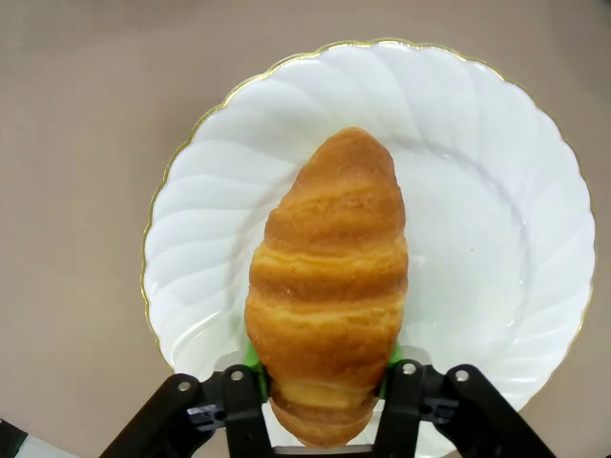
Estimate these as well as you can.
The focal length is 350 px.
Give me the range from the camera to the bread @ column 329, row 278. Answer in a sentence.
The camera sees the bread @ column 329, row 278 at a depth of 10.6cm.

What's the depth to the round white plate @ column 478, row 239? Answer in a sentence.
The distance from the camera to the round white plate @ column 478, row 239 comes out to 13.6cm.

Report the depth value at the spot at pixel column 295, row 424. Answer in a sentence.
Along the camera's viewing axis, the spot at pixel column 295, row 424 is 12.2cm out.

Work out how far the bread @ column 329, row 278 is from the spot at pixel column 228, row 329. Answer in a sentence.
The bread @ column 329, row 278 and the spot at pixel column 228, row 329 are 6.9cm apart.

